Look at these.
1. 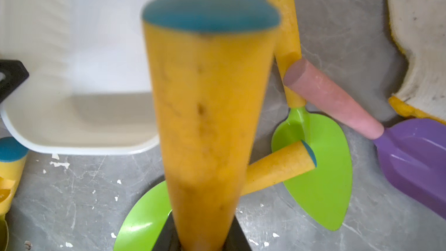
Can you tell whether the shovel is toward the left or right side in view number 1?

right

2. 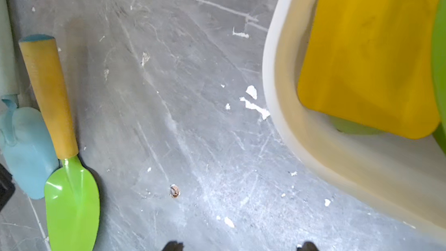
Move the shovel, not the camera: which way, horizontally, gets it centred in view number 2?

right

